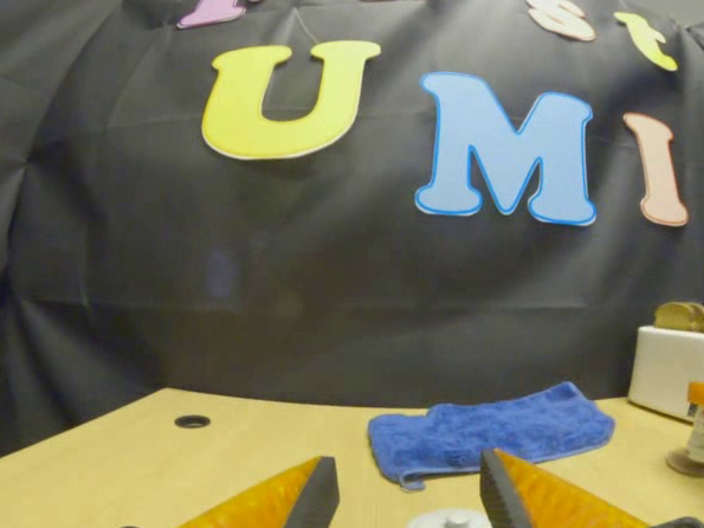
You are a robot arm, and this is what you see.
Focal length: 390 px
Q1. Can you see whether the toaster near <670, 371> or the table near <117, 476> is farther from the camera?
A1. the toaster

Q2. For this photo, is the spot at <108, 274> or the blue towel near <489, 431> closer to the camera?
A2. the blue towel near <489, 431>

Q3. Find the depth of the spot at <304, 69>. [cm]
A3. 64.8 cm

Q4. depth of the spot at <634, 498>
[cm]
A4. 23.5 cm

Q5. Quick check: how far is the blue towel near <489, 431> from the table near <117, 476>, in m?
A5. 0.472 m

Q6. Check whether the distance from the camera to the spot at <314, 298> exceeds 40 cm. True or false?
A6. true

